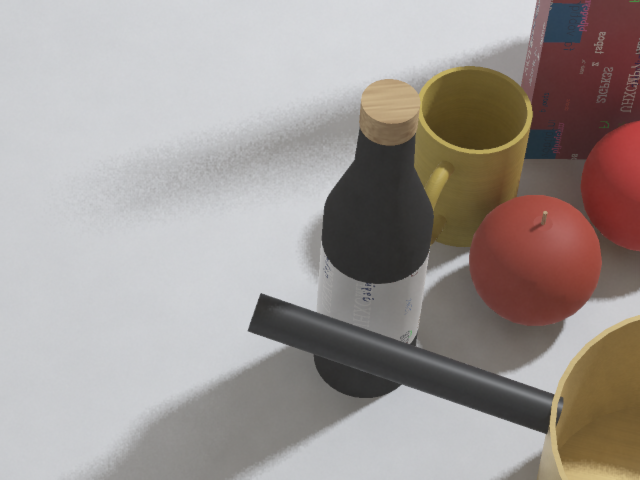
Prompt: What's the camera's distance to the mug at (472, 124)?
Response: 1.235 m

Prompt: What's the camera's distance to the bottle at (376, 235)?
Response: 1.040 m

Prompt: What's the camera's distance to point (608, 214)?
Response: 1.191 m

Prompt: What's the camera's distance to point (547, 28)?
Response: 1.175 m

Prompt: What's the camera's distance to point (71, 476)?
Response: 1.118 m

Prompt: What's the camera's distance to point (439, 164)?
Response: 1.166 m

